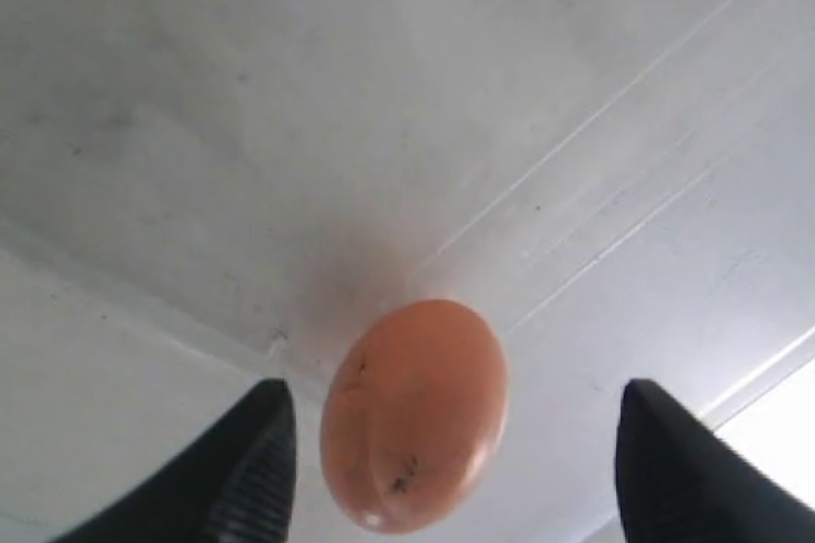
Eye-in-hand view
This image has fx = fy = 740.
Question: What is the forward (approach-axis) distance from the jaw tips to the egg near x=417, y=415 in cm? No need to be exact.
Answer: 3 centimeters

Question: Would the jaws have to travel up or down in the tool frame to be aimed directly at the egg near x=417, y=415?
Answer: down

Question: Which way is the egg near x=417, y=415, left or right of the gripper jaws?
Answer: left

